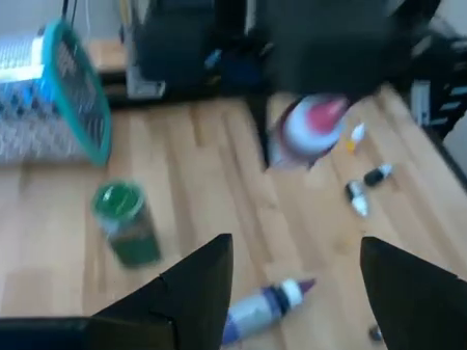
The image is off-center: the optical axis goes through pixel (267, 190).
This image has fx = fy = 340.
Query: Camera-frame coordinates of the grater (x right, y up, z backward), in m?
Result: -0.252, 0.079, -0.340
Query: Estimate the green-lidded jar's position minus the fingertip point, component-wise along the camera axes x right, y up, z backward, in m.
Result: -0.139, 0.008, -0.179
